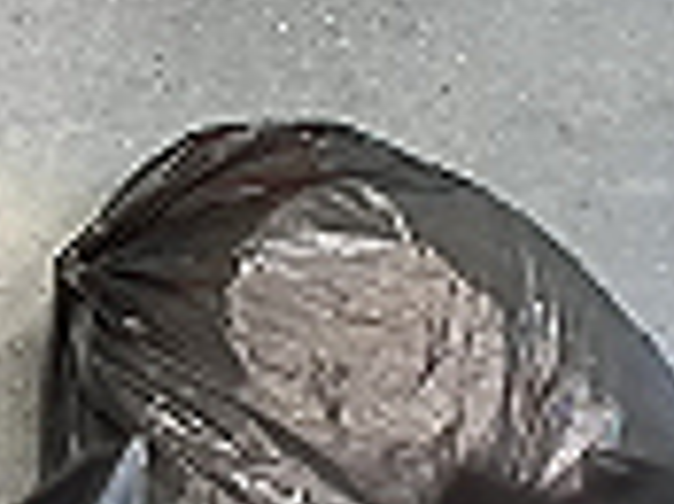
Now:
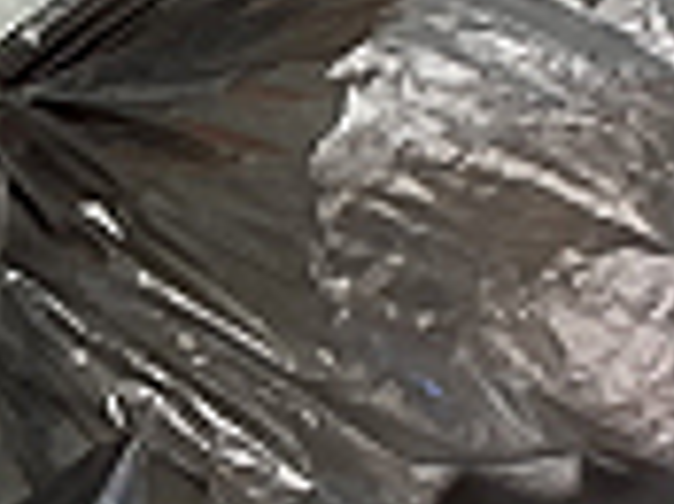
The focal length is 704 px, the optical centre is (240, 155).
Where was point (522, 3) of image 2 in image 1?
[334, 215]
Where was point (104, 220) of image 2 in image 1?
[135, 326]
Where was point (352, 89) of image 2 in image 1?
[244, 261]
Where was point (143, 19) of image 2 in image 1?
[158, 222]
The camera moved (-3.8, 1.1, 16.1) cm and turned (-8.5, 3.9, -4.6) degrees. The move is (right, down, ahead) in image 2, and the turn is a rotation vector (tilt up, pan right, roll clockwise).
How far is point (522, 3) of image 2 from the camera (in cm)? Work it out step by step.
Same point in image 1: (334, 215)
Lens distortion: small
Without the rotation = (334, 215) rotated by (8.5, -3.9, 4.6) degrees = (285, 116)
Shift in x = 285 - 522 = -237 px
Pixels from centre = 285 - 240 = 45 px
Depth = (focal length × move right - pixels from centre × move ahead) / shift = (704 × (-3.8) - 45 × 16.1) / (-237) = (-2675.2 - 724.5) / (-237) = -3399.7 / (-237) = 14.3 cm
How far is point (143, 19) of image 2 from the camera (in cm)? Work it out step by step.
Same point in image 1: (158, 222)
Lens distortion: small
Without the rotation = (158, 222) rotated by (8.5, -3.9, 4.6) degrees = (108, 109)
Shift in y = 109 - 19 = 90 px
Pixels from centre = 109 - 155 = -46 px
Depth = (focal length × move down - pixels from centre × move ahead) / shift = (704 × 1.1 - (-46) × 16.1) / 90 = (774.4 - (-740.6)) / 90 = 1515 / 90 = 16.8 cm
